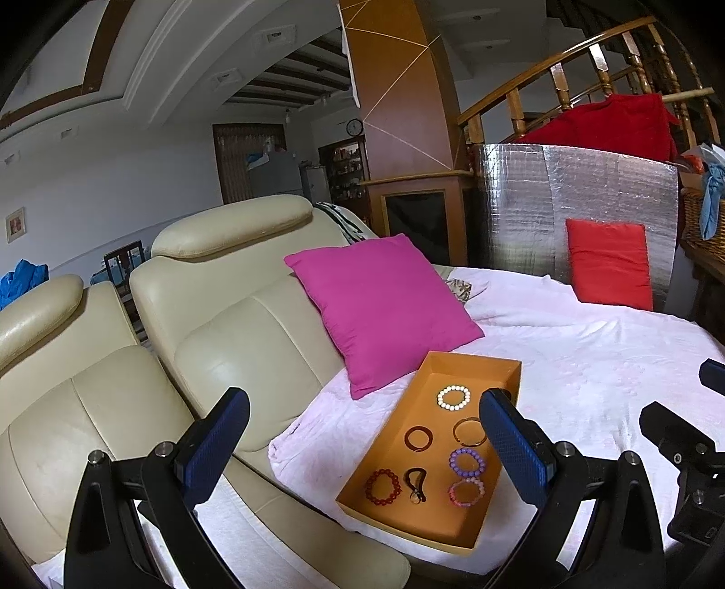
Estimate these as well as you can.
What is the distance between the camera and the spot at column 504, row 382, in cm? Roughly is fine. Depth: 50 cm.
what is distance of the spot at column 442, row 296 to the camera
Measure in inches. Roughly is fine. 28 in.
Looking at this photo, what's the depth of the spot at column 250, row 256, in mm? Close to 685 mm.
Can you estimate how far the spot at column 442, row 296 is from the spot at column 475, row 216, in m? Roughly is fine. Close to 0.67 m.
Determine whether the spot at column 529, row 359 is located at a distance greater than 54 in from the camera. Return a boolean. False
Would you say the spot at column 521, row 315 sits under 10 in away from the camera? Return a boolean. False
